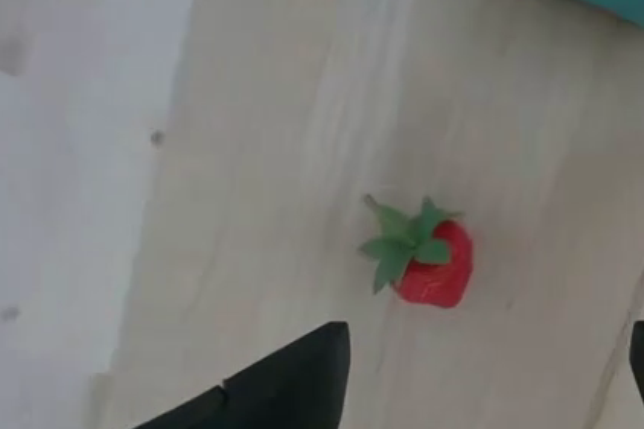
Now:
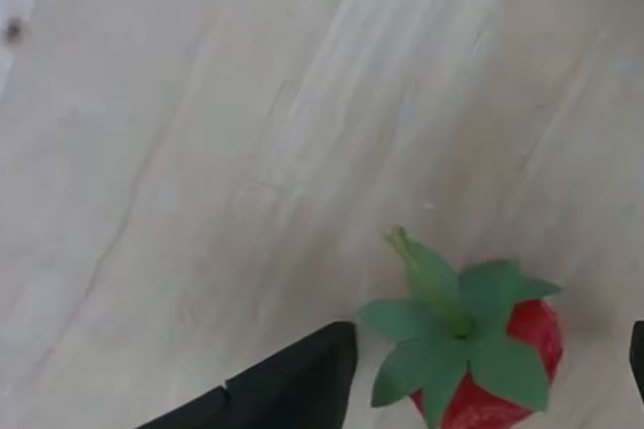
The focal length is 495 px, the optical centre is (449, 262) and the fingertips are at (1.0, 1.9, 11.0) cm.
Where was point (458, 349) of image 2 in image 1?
[409, 253]
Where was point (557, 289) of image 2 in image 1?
[460, 213]
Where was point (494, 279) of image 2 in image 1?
[427, 214]
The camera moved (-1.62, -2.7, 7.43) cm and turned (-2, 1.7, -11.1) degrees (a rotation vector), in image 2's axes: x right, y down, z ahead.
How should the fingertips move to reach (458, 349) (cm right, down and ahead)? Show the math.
In image 1: (409, 253)
Lens distortion: small
Without the rotation = (409, 253) rotated by (2, -1.7, 11.1) degrees = (398, 227)
Parallax in y = 227 - 349 = -122 px
Pixels from centre = 227 - 262 = -35 px
Depth = (focal length * move down - pixels from centre * move ahead) / parallax = (495 * (-2.7) - (-35) * 7.43) / (-122) = (-1336.5 - (-260.05)) / (-122) = -1076.45 / (-122) = 8.8 cm
Right of the camera = (x - centre x) * depth / focal length = (458 - 449) * 8.8 / 495 = 0.2 cm
Down from the camera = (y - centre y) * depth / focal length = (349 - 262) * 8.8 / 495 = 1.5 cm
From the fingertips = (right, down, depth) - fingertips = (0.2, 1.5, 8.8) - (1.0, 1.9, 11.0) = (-0.8, -0.4, -2.2) cm
Between the fingers? maybe
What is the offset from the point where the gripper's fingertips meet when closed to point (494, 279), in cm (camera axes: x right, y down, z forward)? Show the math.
In image 1: (427, 214)
Lens distortion: small
Without the rotation = (427, 214) rotated by (2, -1.7, 11.1) degrees = (424, 192)
Parallax in y = 192 - 279 = -87 px
Pixels from centre = 192 - 262 = -70 px
Depth = (focal length * move down - pixels from centre * move ahead) / parallax = (495 * (-2.7) - (-70) * 7.43) / (-87) = (-1336.5 - (-520.1)) / (-87) = -816.4 / (-87) = 9.4 cm
Right of the camera = (x - centre x) * depth / focal length = (494 - 449) * 9.4 / 495 = 0.9 cm
Down from the camera = (y - centre y) * depth / focal length = (279 - 262) * 9.4 / 495 = 0.3 cm
From the fingertips = (right, down, depth) - fingertips = (0.9, 0.3, 9.4) - (1.0, 1.9, 11.0) = (-0.1, -1.6, -1.6) cm
Between the fingers? no
